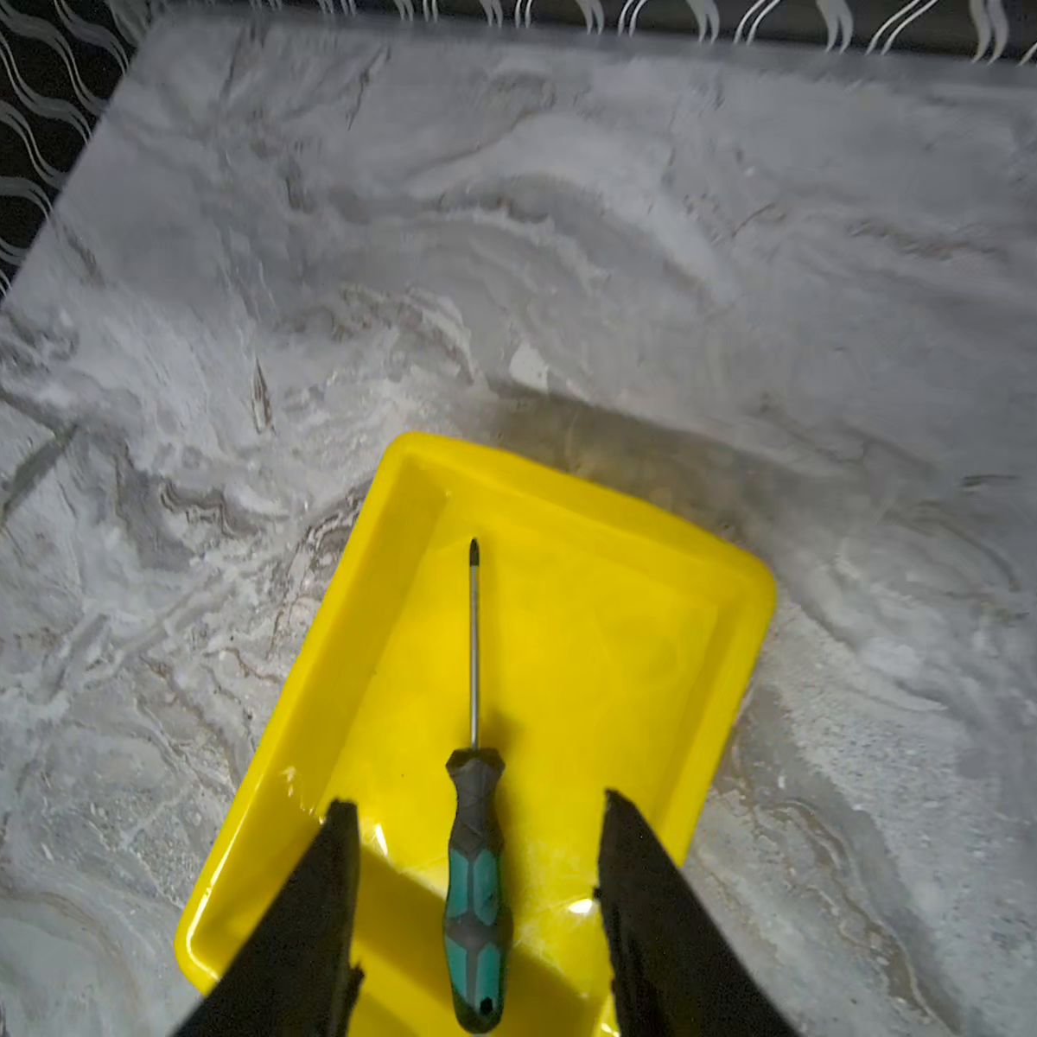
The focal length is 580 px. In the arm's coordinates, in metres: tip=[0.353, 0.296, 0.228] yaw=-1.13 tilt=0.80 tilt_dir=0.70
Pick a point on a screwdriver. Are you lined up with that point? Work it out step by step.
Screwdriver: pixel (479, 916)
Where the gripper would land, going straight down: (589, 742)
Error right in the image ≈ -0.049 m
Error up in the image ≈ -0.066 m
Image right, in the arm's axes = (cos(yaw), sin(yaw)) = (cos(-1.13), sin(-1.13)) = (0.427, -0.904)
Image up, in the arm's axes = (-sin(yaw), cos(yaw)) = (0.904, 0.427)
Move = error right * image right + error up * image up = -0.049 * (0.427, -0.904) + (-0.066) * (0.904, 0.427) = (-0.081, 0.016) m
Target = tip + move = (0.353, 0.296) + (-0.081, 0.016) = (0.272, 0.312) m
Length of the move = sqrt((-0.081)^2 + 0.016^2) = 0.083 m
Lined up (within 0.02 m)? 0.083 >= 0.02, so no
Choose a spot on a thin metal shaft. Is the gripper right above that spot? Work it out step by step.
Thin metal shaft: pixel (473, 542)
Where the gripper would land, going straight down: (589, 742)
Error right in the image ≈ -0.055 m
Error up in the image ≈ 0.097 m
Image right, in the arm's axes = (cos(yaw), sin(yaw)) = (cos(-1.13), sin(-1.13)) = (0.427, -0.904)
Image up, in the arm's axes = (-sin(yaw), cos(yaw)) = (0.904, 0.427)
Move = error right * image right + error up * image up = -0.055 * (0.427, -0.904) + 0.097 * (0.904, 0.427) = (0.064, 0.091) m
Target = tip + move = (0.353, 0.296) + (0.064, 0.091) = (0.417, 0.387) m
Length of the move = sqrt(0.064^2 + 0.091^2) = 0.111 m
Lined up (within 0.02 m)? 0.111 >= 0.02, so no
